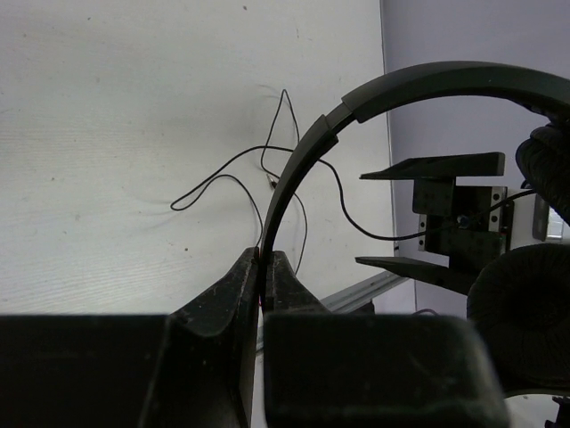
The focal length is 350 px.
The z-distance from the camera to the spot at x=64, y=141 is 0.358 m.
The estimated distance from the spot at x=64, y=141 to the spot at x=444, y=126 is 0.729 m.
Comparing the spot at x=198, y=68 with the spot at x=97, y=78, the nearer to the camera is the spot at x=97, y=78.
